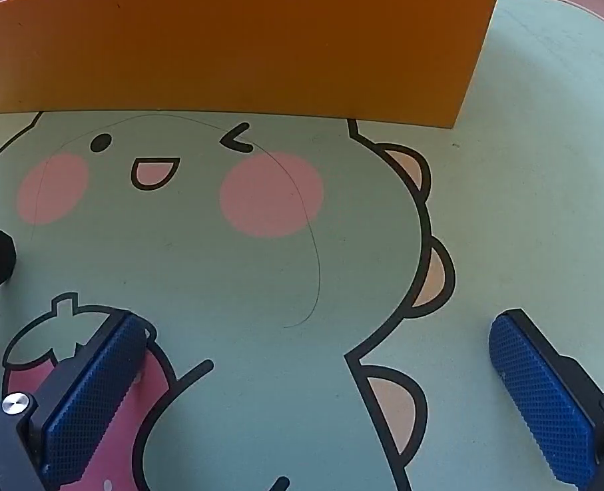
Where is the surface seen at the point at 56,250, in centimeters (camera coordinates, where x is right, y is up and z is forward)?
(-8.9, -0.4, 13.0)

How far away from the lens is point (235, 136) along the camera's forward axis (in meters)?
0.152

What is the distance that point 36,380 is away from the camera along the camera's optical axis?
108 mm

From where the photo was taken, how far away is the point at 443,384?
0.107 metres

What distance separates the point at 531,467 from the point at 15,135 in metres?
0.244

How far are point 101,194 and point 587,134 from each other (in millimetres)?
210

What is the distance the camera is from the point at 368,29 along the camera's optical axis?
0.114 meters

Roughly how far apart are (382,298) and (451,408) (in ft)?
0.128

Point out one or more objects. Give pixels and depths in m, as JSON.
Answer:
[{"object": "orange box", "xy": [236, 43], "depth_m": 0.125}, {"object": "green cartoon bench", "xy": [551, 218], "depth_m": 0.131}]

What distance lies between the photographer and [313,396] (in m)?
0.108

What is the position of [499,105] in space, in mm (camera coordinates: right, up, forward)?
(88, 60, 159)

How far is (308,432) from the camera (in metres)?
0.103

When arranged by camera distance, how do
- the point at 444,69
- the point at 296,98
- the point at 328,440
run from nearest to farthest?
the point at 328,440, the point at 444,69, the point at 296,98

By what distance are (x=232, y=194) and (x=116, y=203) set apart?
0.144 feet

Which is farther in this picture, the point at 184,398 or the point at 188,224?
the point at 188,224

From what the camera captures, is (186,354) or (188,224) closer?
(186,354)

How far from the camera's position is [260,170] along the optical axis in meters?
0.144

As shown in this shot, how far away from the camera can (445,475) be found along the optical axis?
0.095 m
